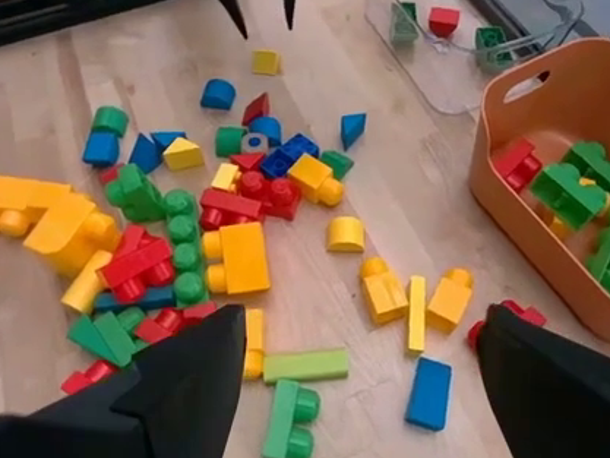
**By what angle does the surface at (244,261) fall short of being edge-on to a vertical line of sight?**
82°

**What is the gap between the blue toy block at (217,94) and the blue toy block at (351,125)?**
138 millimetres

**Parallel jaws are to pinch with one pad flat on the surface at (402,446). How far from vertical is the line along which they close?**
0°

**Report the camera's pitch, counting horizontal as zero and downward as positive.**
61°

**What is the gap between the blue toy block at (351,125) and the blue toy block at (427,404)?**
245 millimetres

